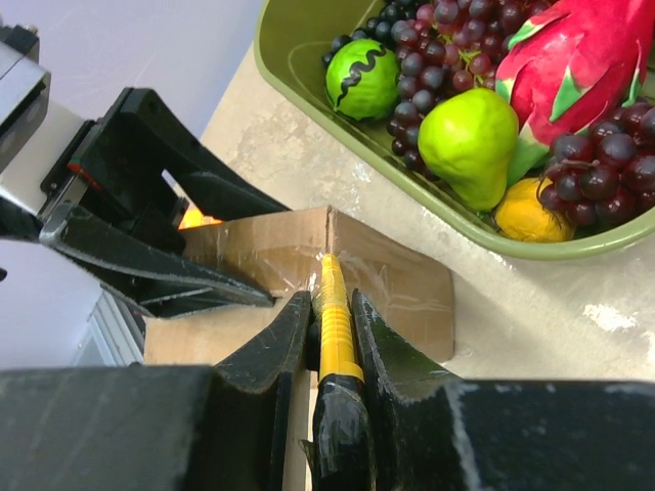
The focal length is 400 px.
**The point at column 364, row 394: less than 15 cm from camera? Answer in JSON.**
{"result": true}

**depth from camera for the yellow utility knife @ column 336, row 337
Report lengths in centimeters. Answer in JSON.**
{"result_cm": 10.4}

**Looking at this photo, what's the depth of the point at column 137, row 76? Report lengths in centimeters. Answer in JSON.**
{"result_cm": 60.7}

